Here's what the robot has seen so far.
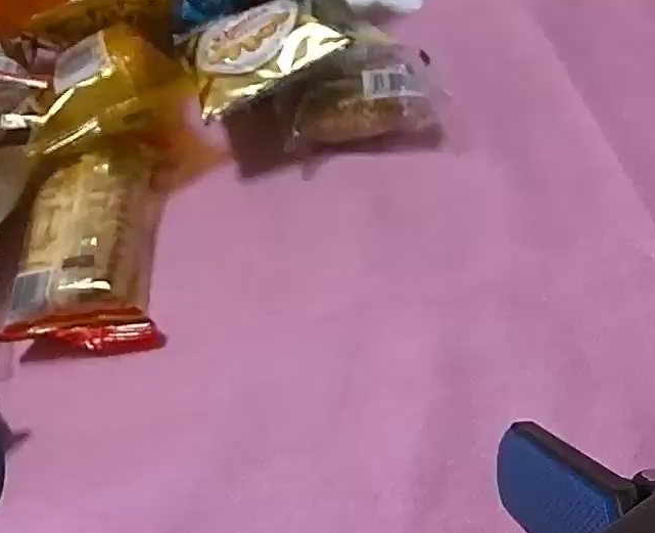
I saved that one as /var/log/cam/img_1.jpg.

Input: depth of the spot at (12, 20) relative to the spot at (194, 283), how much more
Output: 0.100 m
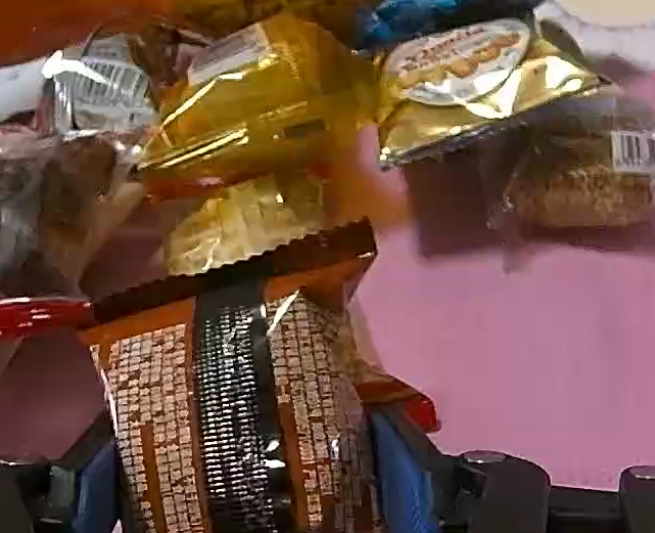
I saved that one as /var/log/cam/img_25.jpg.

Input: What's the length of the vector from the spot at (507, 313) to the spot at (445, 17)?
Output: 0.114 m
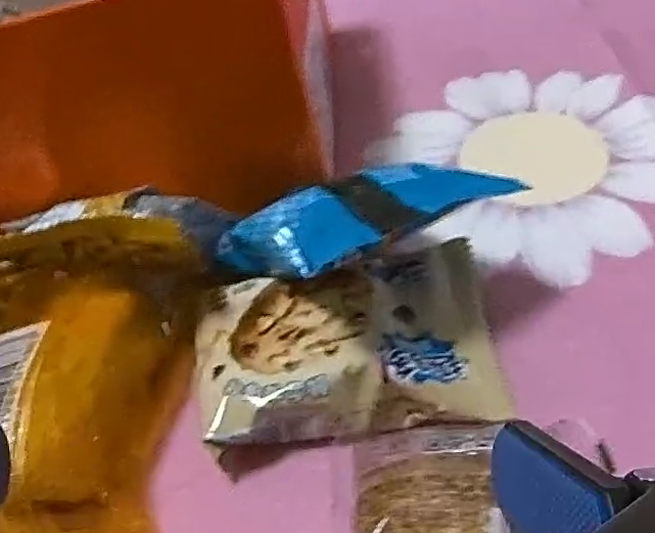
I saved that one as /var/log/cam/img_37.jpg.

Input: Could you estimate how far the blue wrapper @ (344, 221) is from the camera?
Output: 0.207 m
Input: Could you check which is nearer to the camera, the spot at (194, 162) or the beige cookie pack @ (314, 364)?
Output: the beige cookie pack @ (314, 364)
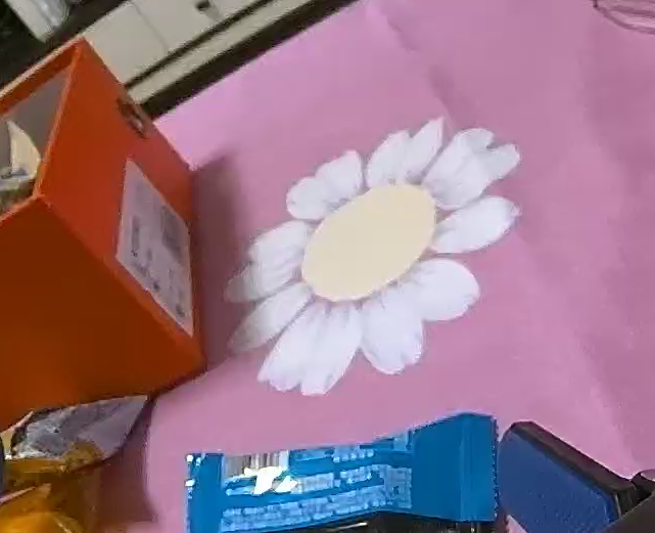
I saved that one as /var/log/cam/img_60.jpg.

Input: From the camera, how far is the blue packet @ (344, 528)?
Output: 0.195 m
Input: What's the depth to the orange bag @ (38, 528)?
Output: 0.244 m
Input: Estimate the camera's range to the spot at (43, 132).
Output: 0.393 m
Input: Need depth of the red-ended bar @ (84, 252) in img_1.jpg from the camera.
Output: 0.264 m
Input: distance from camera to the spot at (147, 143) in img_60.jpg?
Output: 0.384 m
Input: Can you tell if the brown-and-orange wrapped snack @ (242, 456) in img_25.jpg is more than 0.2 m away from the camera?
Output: no
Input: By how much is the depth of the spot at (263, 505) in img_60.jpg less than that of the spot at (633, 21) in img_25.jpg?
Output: 0.097 m
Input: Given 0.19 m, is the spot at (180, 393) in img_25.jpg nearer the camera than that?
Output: yes
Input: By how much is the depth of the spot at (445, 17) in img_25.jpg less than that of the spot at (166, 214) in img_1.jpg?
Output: 0.048 m
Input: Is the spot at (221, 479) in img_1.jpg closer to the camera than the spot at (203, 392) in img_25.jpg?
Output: no
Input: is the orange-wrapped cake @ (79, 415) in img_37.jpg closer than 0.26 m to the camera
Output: yes
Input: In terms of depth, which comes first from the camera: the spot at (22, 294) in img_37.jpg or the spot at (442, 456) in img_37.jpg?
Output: the spot at (442, 456) in img_37.jpg
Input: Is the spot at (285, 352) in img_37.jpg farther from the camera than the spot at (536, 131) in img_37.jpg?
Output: no
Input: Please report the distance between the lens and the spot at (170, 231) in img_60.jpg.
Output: 0.346 m
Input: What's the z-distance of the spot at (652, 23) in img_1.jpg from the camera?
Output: 0.342 m
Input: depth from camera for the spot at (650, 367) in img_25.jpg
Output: 0.175 m
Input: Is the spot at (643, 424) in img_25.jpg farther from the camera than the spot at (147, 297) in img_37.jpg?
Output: no
